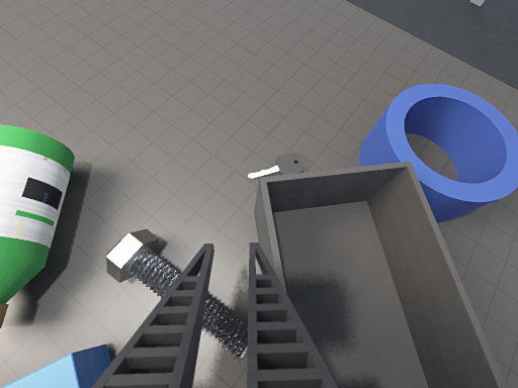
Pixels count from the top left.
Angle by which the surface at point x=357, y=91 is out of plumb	90 degrees
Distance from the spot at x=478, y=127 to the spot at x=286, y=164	16cm
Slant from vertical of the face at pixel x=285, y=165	90 degrees
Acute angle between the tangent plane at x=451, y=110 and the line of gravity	0 degrees
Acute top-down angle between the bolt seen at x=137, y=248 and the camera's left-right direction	35 degrees
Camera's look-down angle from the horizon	67 degrees
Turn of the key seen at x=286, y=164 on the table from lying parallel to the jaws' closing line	18 degrees
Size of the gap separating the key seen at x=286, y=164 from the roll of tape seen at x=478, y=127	5cm
